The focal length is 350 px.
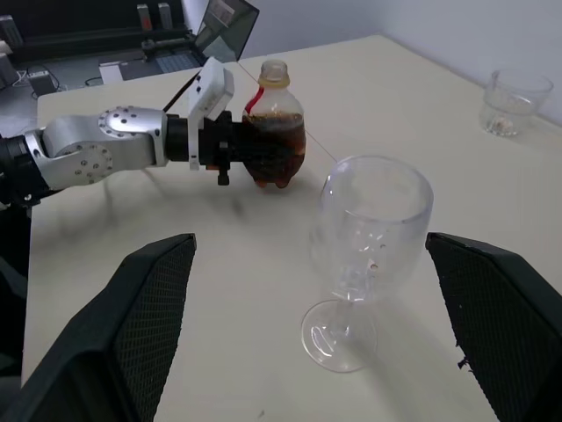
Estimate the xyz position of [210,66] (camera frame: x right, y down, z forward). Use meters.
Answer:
(-0.063, -0.142, 0.348)

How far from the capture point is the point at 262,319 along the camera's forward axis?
1.064 feet

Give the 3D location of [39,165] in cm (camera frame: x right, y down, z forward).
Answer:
(-22.8, -4.2, 33.7)

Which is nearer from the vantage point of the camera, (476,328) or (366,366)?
(476,328)

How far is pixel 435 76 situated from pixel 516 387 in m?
0.76

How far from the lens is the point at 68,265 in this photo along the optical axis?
1.203ft

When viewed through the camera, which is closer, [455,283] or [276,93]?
[455,283]

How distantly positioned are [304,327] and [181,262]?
0.824 ft

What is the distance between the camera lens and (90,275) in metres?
0.36

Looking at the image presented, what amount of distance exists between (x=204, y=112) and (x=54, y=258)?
225mm

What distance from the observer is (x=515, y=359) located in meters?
0.07

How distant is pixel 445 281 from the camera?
94mm

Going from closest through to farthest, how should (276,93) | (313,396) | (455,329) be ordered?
(455,329)
(313,396)
(276,93)

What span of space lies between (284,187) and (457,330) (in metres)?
0.36

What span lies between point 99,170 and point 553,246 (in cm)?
50.4

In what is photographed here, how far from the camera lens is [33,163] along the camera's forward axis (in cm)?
33.7

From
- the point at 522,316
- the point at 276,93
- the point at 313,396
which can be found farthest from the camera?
the point at 276,93

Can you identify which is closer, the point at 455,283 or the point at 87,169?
the point at 455,283

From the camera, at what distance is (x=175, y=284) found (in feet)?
0.28

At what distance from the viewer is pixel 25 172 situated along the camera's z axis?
1.107 ft

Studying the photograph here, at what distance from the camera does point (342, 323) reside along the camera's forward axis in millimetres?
319

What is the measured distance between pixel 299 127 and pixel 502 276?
1.143 ft

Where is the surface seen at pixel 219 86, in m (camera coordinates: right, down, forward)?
(-0.052, -0.118, 0.337)
